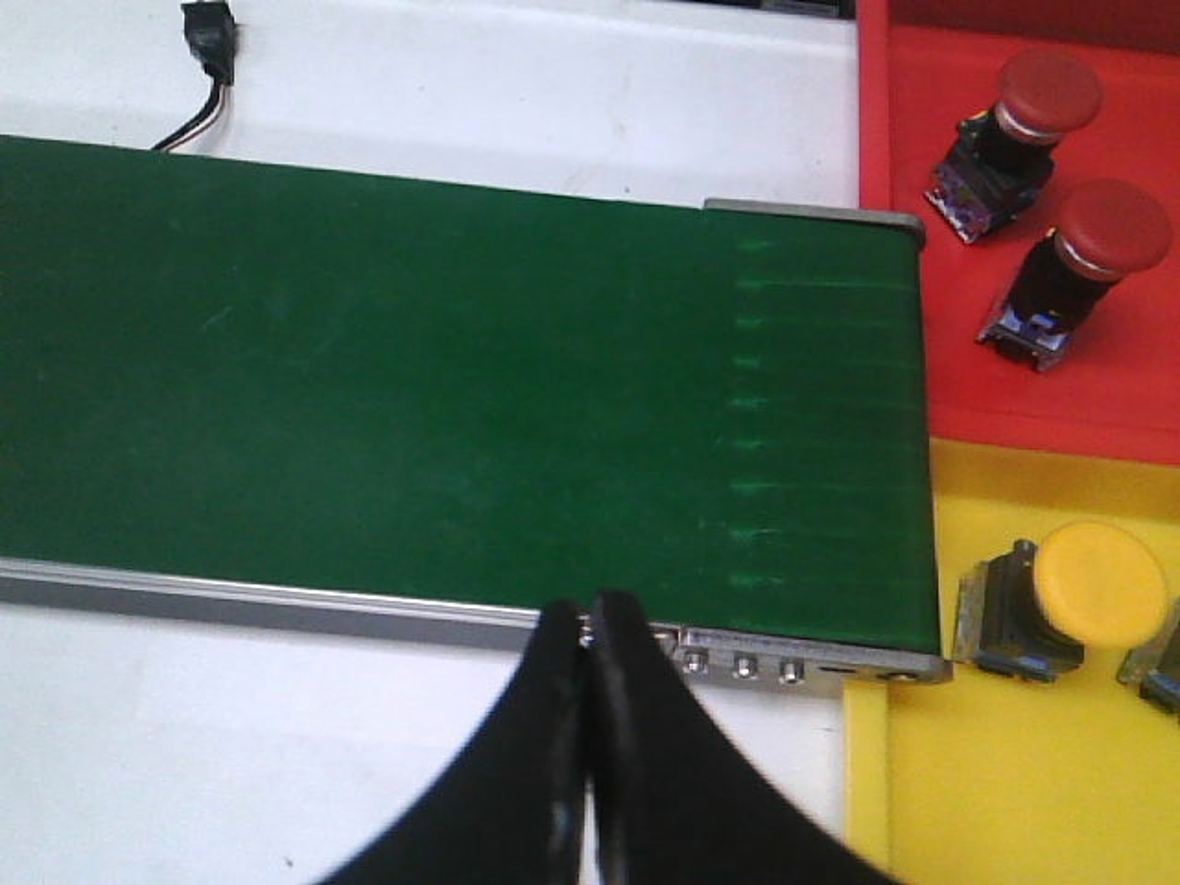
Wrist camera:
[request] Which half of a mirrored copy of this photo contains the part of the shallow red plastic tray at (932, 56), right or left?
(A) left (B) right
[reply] A
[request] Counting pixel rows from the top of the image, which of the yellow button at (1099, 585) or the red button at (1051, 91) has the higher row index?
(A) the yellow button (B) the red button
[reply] A
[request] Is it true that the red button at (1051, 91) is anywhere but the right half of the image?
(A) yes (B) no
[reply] B
